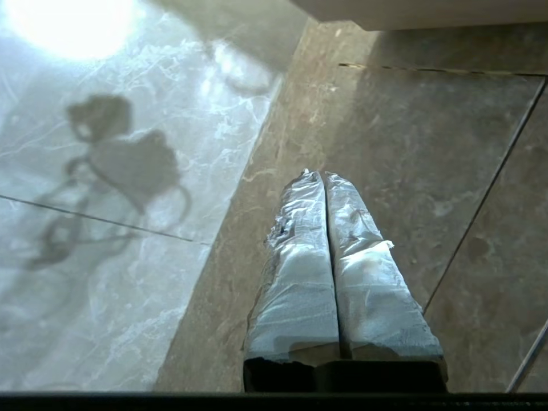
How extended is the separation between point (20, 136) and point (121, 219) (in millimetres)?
187

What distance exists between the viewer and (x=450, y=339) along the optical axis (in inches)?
11.61

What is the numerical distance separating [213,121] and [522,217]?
49.5 cm

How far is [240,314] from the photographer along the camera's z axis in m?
0.584

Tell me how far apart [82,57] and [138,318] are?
0.461 m

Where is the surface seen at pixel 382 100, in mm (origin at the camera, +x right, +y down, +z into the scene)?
(128, -124, 429)

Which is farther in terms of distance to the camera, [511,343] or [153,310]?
[153,310]

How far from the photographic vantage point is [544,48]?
28.4 cm

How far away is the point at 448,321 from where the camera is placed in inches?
11.82

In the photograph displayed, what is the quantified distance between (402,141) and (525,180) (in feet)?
0.447

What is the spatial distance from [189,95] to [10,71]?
23.8 centimetres

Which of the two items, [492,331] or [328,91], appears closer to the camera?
[492,331]

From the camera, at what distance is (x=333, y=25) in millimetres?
567

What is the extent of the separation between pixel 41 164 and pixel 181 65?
25.5 centimetres

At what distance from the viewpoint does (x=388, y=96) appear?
421mm

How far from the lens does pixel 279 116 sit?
2.085 ft

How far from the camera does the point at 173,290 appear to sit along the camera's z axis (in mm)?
720

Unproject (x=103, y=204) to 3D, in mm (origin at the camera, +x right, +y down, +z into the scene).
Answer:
(-278, -2, 610)

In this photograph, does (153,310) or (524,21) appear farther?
(153,310)

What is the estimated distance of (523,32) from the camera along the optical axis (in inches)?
11.85

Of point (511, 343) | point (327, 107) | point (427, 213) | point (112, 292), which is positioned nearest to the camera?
point (511, 343)

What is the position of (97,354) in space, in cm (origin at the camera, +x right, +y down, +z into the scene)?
(-33.2, 28.1, 70.2)

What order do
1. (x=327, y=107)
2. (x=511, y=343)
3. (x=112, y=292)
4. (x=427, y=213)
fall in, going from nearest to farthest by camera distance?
(x=511, y=343), (x=427, y=213), (x=327, y=107), (x=112, y=292)
